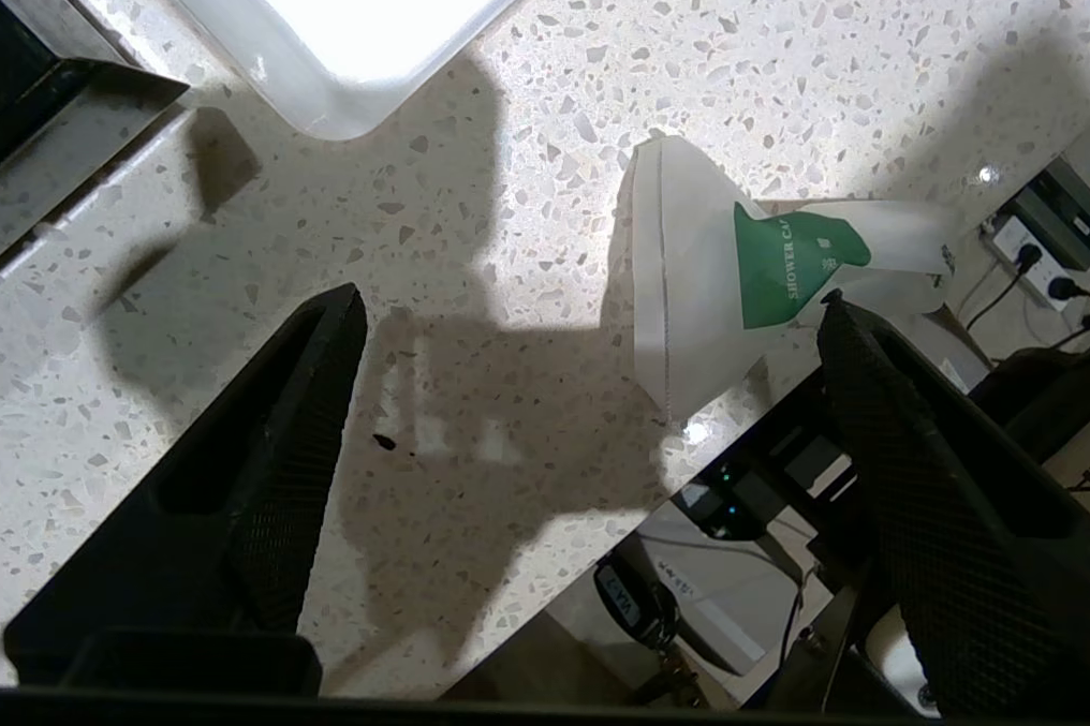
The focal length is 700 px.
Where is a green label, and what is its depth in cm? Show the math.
Pixel: (799, 245)
Edges: (740, 266), (870, 254)
Size in the image = sqrt((870 - 740)**2 + (266 - 254)**2) = 131 px
Physical size ~ 2.7 cm
Depth = focal length * physical size / size in the image = 700 * 2.7 / 131 = 14.4 cm
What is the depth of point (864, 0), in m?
0.17
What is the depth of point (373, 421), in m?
0.18
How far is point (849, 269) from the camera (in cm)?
14.4
